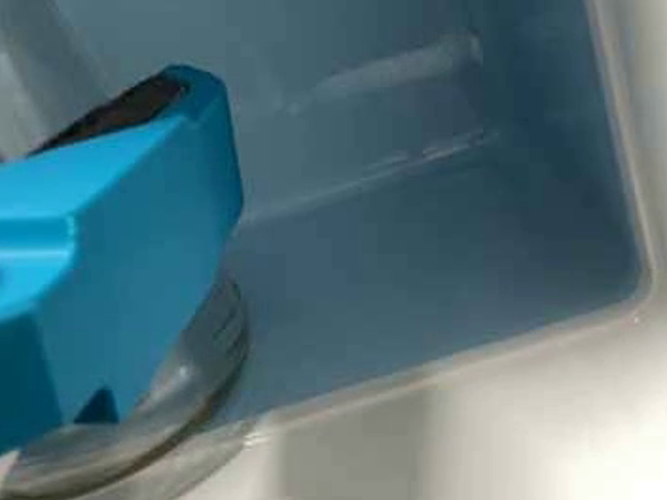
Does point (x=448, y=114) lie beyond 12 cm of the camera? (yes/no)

yes

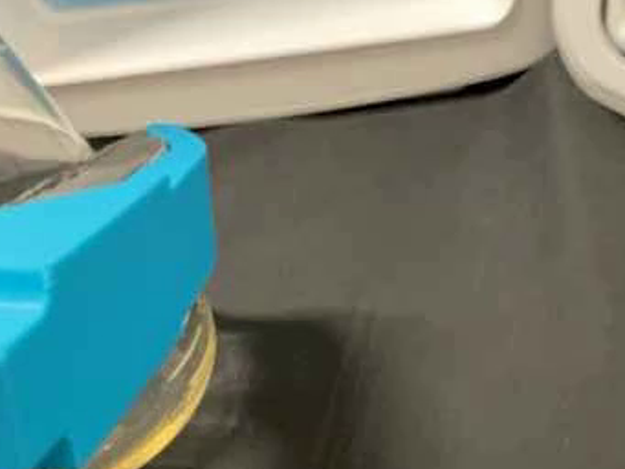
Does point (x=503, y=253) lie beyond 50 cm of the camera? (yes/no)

no

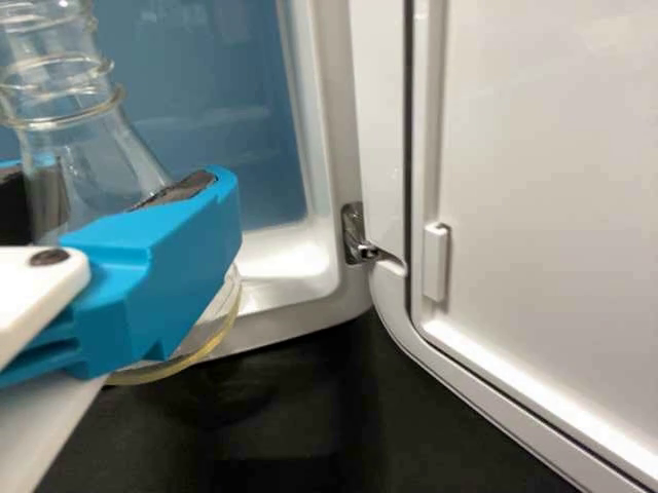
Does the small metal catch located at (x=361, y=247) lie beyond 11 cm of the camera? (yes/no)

yes

